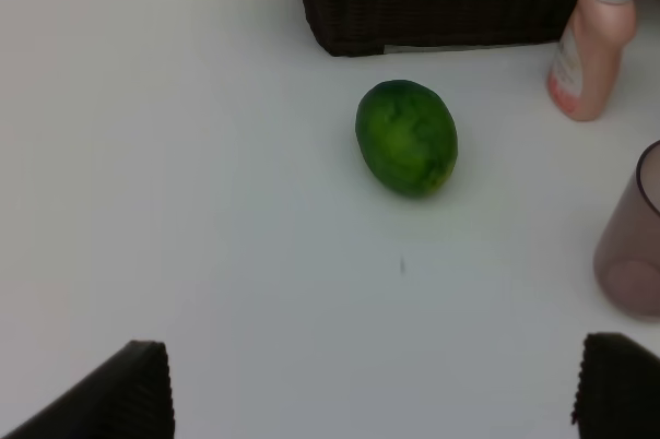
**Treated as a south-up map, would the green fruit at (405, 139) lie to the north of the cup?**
no

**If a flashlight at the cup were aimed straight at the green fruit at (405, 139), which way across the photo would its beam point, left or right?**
left

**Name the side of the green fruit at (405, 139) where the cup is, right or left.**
right

